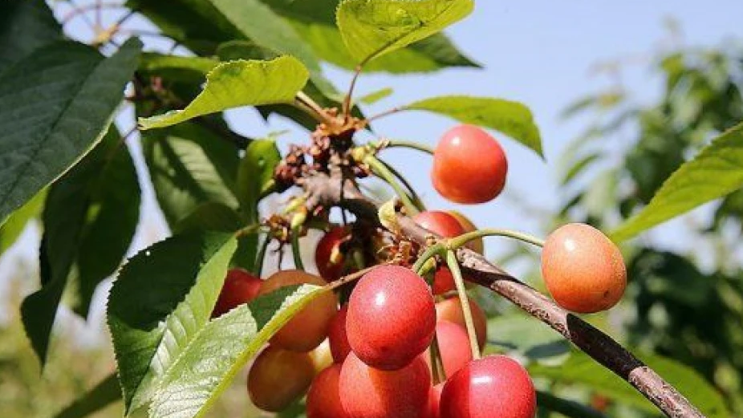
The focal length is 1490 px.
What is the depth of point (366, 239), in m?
0.374
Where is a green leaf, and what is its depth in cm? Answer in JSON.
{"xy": [19, 138], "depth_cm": 34.5}
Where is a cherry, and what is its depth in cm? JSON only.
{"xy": [390, 318], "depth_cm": 30.0}
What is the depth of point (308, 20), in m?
0.458
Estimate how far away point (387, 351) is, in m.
0.304
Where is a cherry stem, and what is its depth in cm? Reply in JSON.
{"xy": [464, 302], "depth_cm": 32.3}
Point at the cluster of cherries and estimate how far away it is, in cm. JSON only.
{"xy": [417, 332], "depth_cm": 30.6}
